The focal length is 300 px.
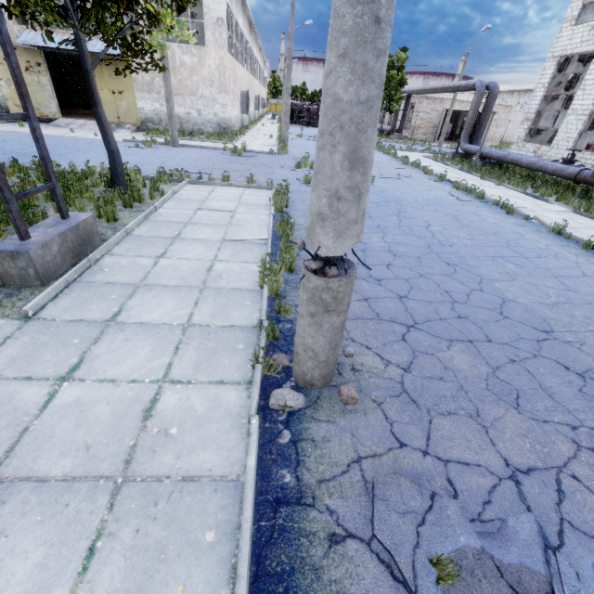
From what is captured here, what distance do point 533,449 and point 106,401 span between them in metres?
4.28

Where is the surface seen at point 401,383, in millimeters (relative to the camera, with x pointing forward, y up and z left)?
(3516, -1027, -1236)

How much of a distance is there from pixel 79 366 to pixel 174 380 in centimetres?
111

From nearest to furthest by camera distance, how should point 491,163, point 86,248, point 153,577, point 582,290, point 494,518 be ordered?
point 153,577
point 494,518
point 86,248
point 582,290
point 491,163

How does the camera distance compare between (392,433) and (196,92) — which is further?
(196,92)

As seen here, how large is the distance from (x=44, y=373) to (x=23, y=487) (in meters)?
1.27

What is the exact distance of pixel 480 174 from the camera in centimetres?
1784

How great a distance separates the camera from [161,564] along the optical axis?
6.53 feet

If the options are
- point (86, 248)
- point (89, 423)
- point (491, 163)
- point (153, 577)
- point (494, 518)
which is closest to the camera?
point (153, 577)

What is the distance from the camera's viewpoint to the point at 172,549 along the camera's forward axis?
206 centimetres

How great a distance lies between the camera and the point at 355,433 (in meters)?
2.92

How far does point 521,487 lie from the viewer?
2617 mm

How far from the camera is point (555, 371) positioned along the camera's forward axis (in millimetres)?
3922

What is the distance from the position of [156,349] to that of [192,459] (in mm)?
1548

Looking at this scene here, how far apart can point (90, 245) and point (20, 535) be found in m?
4.84

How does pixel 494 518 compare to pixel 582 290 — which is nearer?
pixel 494 518

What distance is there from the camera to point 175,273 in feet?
17.1

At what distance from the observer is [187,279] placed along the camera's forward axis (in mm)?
5070

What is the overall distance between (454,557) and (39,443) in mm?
3453

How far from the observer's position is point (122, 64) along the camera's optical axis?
20.1 metres

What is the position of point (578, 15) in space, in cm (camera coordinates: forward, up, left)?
(1884, 1787, -1787)

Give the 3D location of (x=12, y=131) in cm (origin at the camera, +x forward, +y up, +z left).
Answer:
(1712, 955, 1640)

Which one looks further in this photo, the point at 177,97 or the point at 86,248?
the point at 177,97
